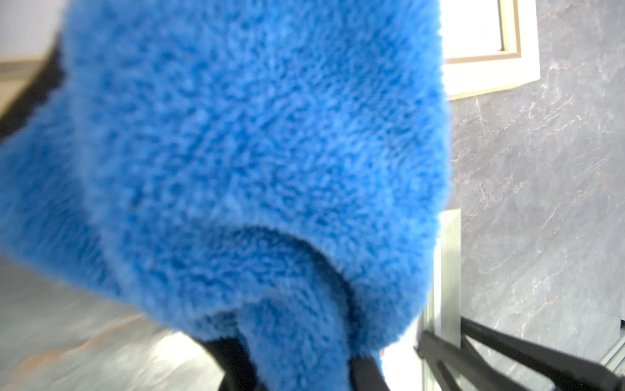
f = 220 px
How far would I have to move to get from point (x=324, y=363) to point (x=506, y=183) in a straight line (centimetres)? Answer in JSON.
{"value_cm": 23}

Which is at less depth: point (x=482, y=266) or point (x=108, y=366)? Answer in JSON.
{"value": "point (x=108, y=366)"}

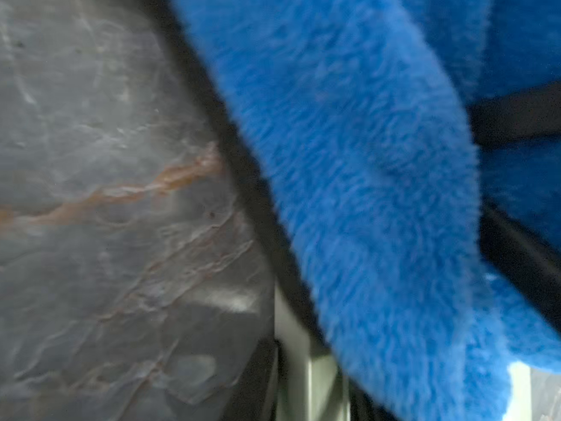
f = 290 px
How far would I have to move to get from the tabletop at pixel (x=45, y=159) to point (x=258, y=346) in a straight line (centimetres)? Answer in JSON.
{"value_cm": 7}

